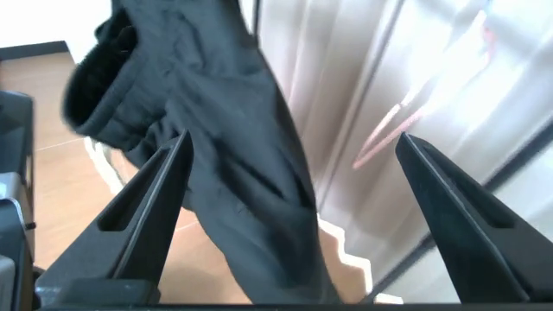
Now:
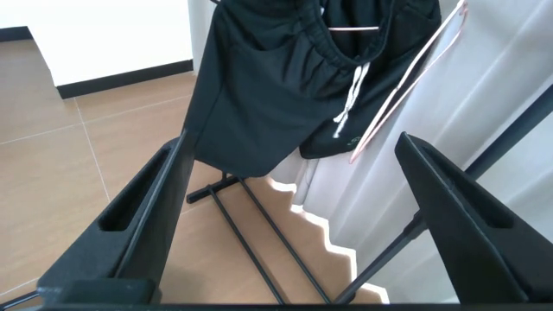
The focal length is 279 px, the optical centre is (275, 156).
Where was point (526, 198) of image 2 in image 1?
[546, 214]
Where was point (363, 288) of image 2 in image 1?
[378, 297]
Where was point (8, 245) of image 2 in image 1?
[41, 244]
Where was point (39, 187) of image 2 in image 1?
[69, 190]
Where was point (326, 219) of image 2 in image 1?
[342, 229]
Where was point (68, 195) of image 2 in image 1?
[95, 198]
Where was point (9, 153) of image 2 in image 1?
[43, 157]
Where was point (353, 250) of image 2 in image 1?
[368, 261]
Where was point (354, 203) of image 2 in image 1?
[370, 214]
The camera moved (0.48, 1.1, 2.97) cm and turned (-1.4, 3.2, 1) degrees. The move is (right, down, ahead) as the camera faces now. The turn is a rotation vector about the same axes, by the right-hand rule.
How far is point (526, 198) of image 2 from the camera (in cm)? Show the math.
Same point in image 1: (546, 214)
Lens distortion: too large to triangulate
Depth by eye ≈ 62.8 cm
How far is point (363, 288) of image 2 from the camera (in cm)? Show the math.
Same point in image 1: (378, 297)
Lens distortion: small
Without the rotation = (378, 297) rotated by (1.4, -3.2, -1) degrees = (362, 284)
Shift in y = 284 - 288 = -4 px, too small to triangulate
Depth by eye ≈ 124.2 cm
